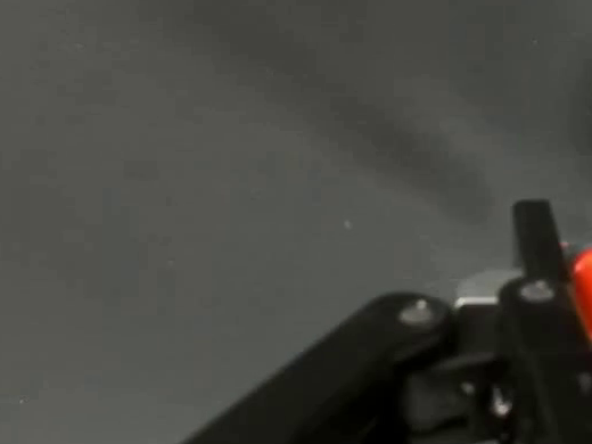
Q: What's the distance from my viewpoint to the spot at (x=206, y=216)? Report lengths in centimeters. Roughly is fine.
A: 32 centimeters
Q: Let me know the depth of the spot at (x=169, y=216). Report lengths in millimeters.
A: 322 millimeters
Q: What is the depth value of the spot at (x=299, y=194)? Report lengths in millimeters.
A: 315 millimeters
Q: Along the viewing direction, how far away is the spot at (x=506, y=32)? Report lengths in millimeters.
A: 277 millimeters
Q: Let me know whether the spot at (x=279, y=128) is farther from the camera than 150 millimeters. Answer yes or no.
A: Yes
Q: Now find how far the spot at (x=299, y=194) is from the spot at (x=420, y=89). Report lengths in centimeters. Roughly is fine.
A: 6 centimeters
